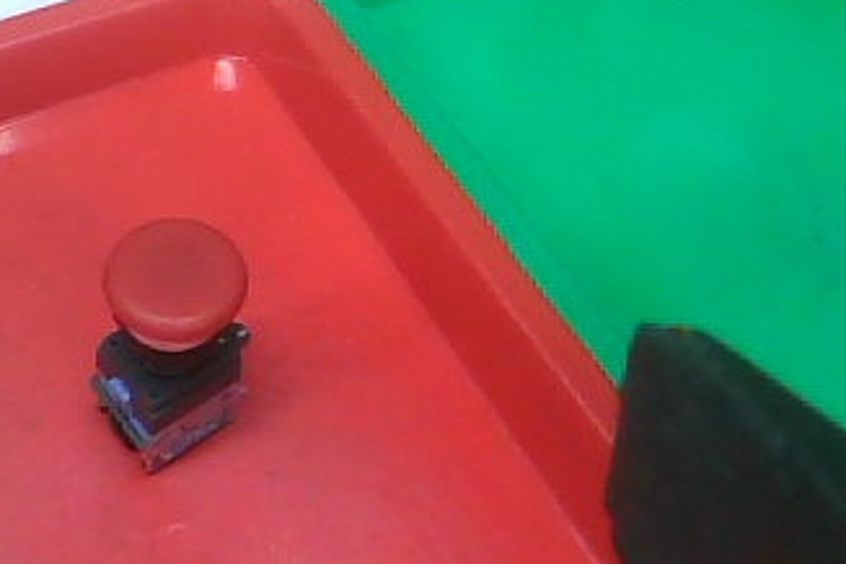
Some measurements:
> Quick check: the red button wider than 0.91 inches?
Yes
